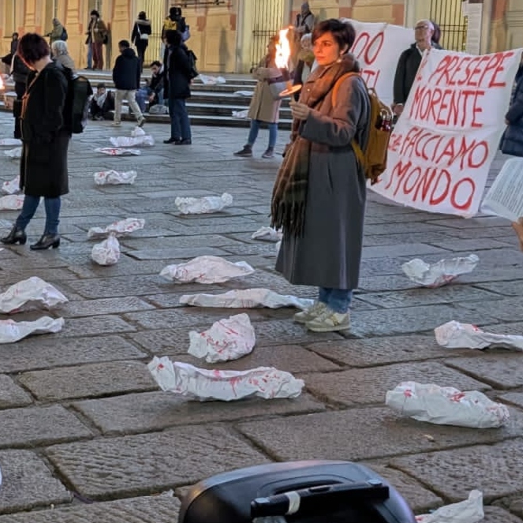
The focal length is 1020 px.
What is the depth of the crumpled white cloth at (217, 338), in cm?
481.6
